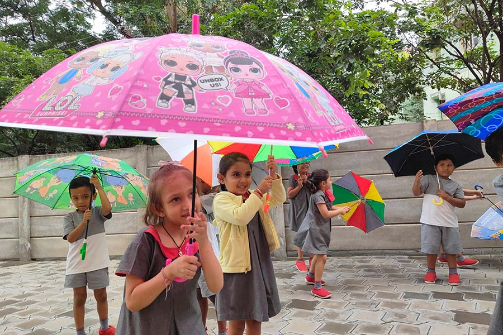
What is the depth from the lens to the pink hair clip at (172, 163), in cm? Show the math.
Opposite edges: (157, 163), (181, 163)
True size parallel to the image plane ≈ 10.4 cm
Size in pixels = 181 − 157 = 24 px
Focal length ≈ 380 px
Distance = focal length × true size ÷ size in pixels = 380 × 10.4 ÷ 24 = 164.7 cm
